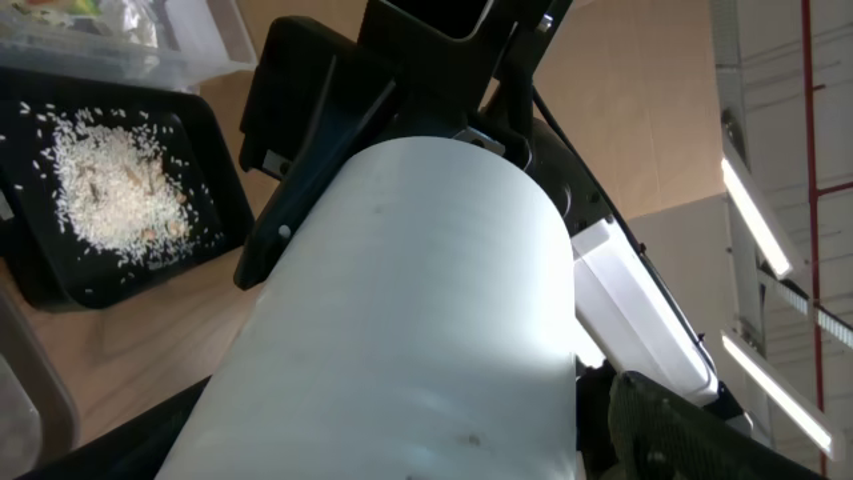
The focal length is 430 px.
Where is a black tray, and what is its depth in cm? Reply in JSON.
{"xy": [99, 286], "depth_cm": 37.4}
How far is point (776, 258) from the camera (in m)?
2.895
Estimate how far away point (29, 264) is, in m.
0.307
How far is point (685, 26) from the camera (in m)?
0.690
